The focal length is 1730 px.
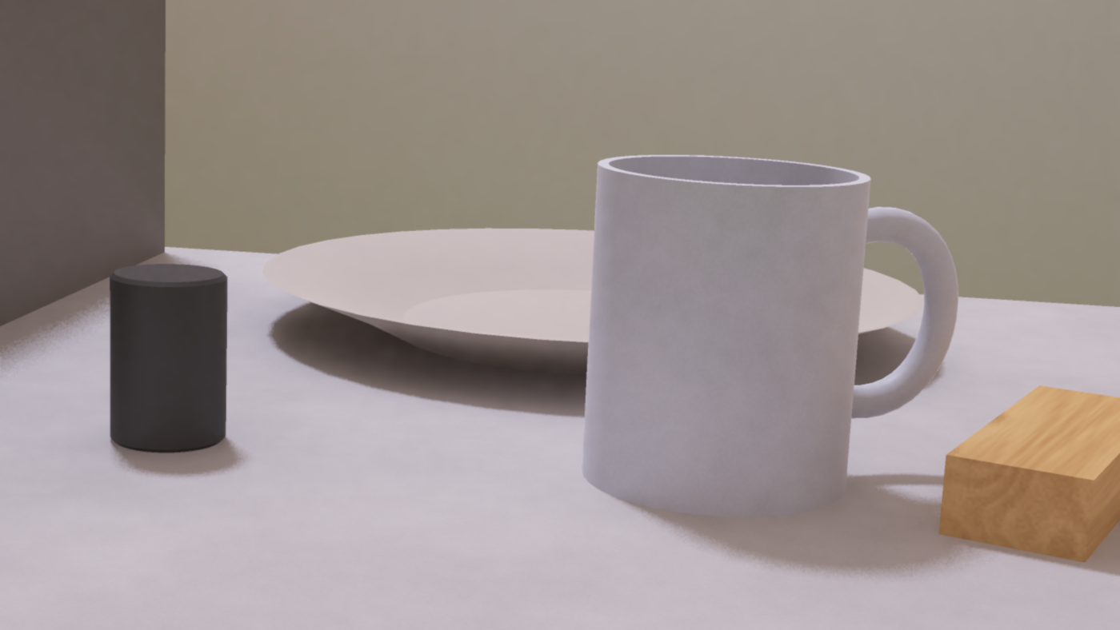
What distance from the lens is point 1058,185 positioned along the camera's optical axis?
3.065 meters

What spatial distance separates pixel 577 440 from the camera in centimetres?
53.7

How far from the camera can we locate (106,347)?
63.4 centimetres

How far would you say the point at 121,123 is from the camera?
0.777 metres

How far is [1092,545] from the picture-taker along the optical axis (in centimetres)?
44.8

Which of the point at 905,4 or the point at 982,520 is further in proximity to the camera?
the point at 905,4

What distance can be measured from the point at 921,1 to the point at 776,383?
2.748m

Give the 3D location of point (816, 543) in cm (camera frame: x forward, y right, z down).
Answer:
(44.7, 6.6, 5.9)

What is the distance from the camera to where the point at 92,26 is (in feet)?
2.411

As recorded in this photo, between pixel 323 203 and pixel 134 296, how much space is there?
304.0 centimetres

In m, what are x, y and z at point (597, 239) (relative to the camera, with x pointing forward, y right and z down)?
(0.483, 0.010, -0.021)

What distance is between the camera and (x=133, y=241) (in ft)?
2.634

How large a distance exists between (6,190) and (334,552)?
30.2cm

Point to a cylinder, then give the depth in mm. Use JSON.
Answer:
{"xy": [168, 357], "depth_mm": 495}

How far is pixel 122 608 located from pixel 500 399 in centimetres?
22.1

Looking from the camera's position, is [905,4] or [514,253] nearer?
[514,253]

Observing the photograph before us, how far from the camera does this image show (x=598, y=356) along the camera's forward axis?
0.482 meters

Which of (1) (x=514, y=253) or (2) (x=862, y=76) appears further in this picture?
(2) (x=862, y=76)
